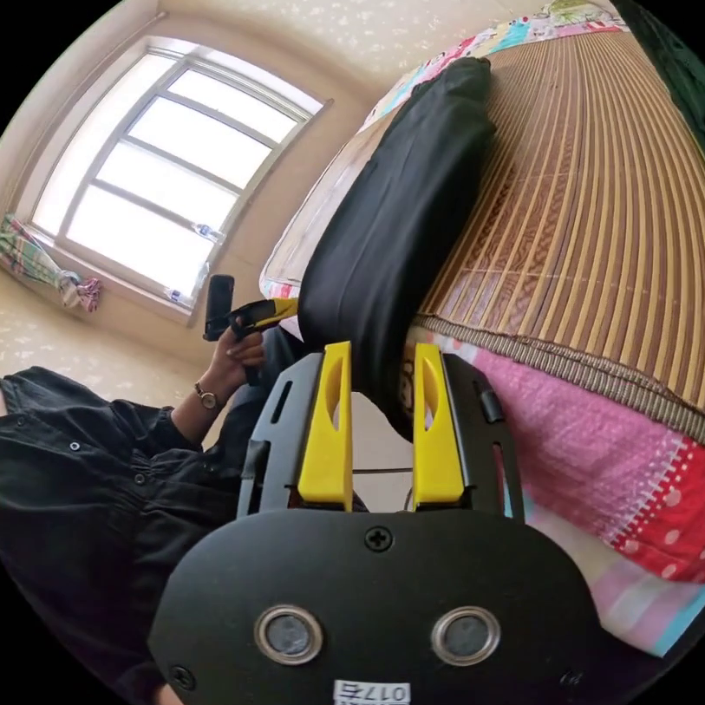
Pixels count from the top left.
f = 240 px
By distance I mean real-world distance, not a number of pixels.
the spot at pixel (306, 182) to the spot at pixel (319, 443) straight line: 215.1cm
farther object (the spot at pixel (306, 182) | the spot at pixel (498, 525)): the spot at pixel (306, 182)
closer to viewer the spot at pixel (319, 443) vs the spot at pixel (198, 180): the spot at pixel (319, 443)
